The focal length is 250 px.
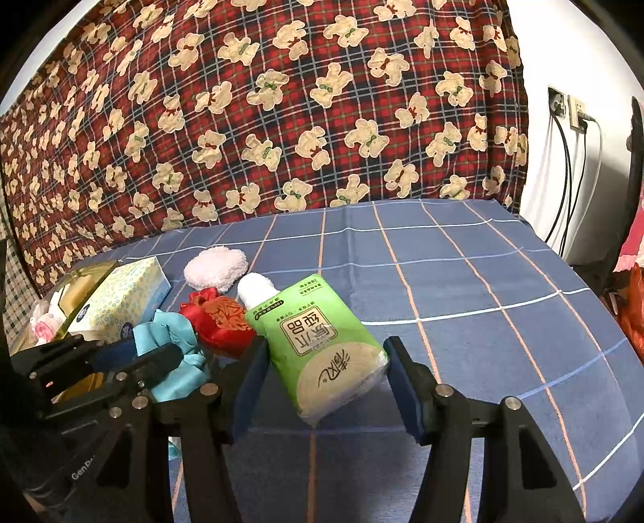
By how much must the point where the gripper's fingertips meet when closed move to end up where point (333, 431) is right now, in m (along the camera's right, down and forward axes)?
(0.004, 0.061, 0.005)

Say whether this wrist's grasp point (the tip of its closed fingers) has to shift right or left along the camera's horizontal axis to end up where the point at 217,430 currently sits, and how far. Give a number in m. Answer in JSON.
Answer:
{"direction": "left", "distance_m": 0.033}

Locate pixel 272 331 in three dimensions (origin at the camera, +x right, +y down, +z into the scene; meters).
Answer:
(-0.026, 0.027, 0.119)

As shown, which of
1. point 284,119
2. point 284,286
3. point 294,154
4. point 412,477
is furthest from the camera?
point 294,154

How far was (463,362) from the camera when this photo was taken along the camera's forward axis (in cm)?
15.9

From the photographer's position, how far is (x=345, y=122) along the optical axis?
0.359m

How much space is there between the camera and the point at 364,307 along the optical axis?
0.733 ft

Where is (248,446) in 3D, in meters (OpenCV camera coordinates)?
(-0.050, 0.111, 0.128)

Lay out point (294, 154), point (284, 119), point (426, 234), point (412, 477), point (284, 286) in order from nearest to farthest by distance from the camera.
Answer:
1. point (412, 477)
2. point (284, 286)
3. point (426, 234)
4. point (284, 119)
5. point (294, 154)

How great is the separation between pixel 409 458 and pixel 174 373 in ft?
0.486

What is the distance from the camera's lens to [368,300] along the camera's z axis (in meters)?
0.231

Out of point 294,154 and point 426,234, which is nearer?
point 426,234

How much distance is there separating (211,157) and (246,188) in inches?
3.65

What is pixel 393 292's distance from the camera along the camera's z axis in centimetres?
23.5

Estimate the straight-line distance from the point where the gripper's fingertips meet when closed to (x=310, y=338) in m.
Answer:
0.019

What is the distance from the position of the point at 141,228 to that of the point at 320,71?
504 mm

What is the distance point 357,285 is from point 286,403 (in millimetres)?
139

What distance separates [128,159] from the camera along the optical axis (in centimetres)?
34.3

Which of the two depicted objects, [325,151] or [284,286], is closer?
[284,286]

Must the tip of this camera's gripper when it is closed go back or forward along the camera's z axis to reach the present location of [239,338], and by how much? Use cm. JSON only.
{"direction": "forward", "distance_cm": 3.4}

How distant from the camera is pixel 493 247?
277 mm

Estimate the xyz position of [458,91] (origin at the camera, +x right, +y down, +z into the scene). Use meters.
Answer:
(0.240, -0.333, 0.301)

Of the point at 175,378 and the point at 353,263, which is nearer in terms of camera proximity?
the point at 175,378

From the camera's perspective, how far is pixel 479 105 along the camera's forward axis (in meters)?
0.310

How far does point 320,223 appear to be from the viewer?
0.392m

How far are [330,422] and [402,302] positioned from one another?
5.04 inches
